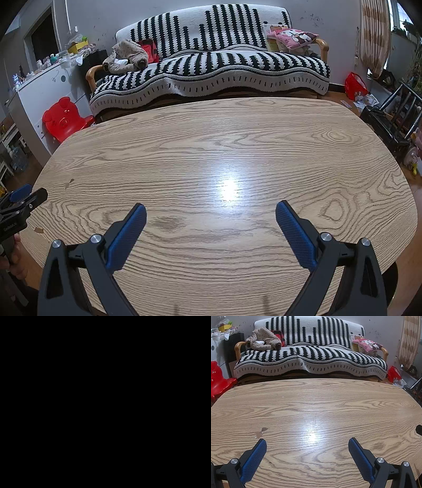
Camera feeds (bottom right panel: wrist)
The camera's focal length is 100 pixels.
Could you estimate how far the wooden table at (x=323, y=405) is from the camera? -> ~348 mm
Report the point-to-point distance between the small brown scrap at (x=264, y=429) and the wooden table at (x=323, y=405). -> ~198 mm
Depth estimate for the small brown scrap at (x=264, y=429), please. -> ~249 mm
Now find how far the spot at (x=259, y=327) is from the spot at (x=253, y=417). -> ~1354 mm
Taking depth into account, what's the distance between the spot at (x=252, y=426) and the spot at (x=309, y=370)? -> ~723 mm
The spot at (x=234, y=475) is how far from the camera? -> ~41 mm
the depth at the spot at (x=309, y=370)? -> ~877 mm
